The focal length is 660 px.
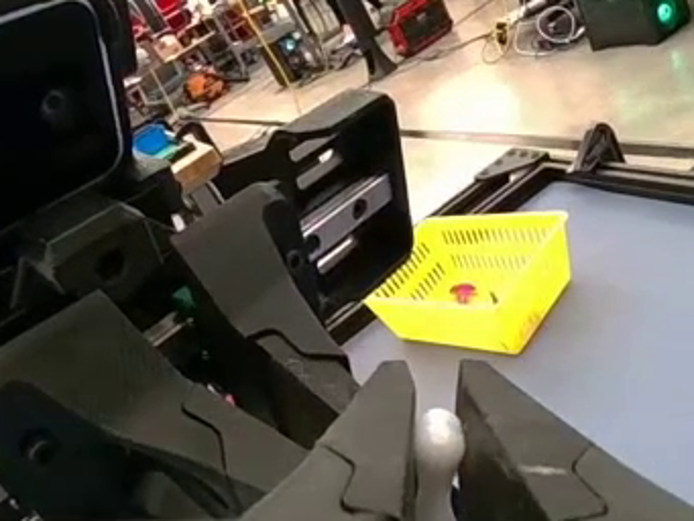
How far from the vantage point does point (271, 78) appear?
5276mm

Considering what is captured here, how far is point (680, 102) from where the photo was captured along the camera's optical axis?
2637 mm

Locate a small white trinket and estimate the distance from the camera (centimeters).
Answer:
[440,434], 9.3 centimeters

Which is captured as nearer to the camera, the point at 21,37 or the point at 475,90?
the point at 21,37

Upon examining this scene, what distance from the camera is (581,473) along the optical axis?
0.216ft

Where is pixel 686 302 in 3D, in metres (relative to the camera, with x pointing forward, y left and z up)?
(0.440, -0.231, -0.028)

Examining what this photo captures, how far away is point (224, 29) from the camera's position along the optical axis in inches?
196.51

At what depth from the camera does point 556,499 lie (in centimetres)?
6.2

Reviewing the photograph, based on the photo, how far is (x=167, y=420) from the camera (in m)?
0.12

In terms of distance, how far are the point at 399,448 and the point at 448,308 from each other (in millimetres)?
423

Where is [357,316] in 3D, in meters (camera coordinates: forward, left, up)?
(0.632, -0.010, -0.054)

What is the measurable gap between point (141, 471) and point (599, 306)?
0.42 metres

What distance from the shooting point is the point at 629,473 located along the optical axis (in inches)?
2.60

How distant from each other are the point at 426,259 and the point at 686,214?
22.0 centimetres

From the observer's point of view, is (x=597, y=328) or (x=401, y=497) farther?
(x=597, y=328)

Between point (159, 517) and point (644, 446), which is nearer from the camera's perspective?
point (159, 517)

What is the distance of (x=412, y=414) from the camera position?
8.5 cm

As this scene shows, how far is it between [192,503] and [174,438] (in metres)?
0.02
